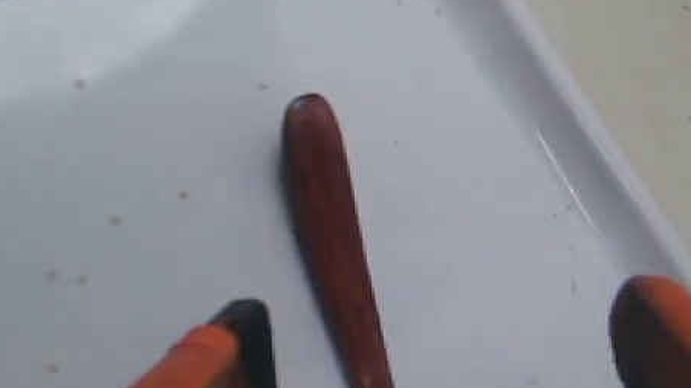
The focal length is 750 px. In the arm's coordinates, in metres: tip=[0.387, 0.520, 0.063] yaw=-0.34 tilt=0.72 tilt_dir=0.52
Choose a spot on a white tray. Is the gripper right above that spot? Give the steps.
White tray: at (141, 40)
Going straight down, the gripper lands at: (294, 326)
Offset right in the image ≈ -0.039 m
Offset up in the image ≈ 0.066 m
Image right, in the arm's axes = (cos(yaw), sin(yaw)) = (cos(-0.34), sin(-0.34)) = (0.943, -0.333)
Image up, in the arm's axes = (-sin(yaw), cos(yaw)) = (0.333, 0.943)
Move = offset right × image right + offset up × image up = -0.039 × (0.943, -0.333) + 0.066 × (0.333, 0.943) = (-0.015, 0.075) m
New position = tip + move = (0.387, 0.520) + (-0.015, 0.075) = (0.372, 0.595) m
Length of the move = √((-0.015)² + 0.075²) = 0.076 m
Lined up (within 0.02 m)? 0.076 ≥ 0.02, so no
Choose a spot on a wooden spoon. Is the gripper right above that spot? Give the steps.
Wooden spoon: at (334, 223)
Going straight down, the gripper lands at: (294, 326)
Offset right in the image ≈ 0.005 m
Offset up in the image ≈ 0.024 m
Image right, in the arm's axes = (cos(yaw), sin(yaw)) = (cos(-0.34), sin(-0.34)) = (0.943, -0.333)
Image up, in the arm's axes = (-sin(yaw), cos(yaw)) = (0.333, 0.943)
Move = offset right × image right + offset up × image up = 0.005 × (0.943, -0.333) + 0.024 × (0.333, 0.943) = (0.013, 0.021) m
New position = tip + move = (0.387, 0.520) + (0.013, 0.021) = (0.400, 0.541) m
Length of the move = √(0.013² + 0.021²) = 0.025 m
Lined up (within 0.02 m)? 0.025 ≥ 0.02, so no
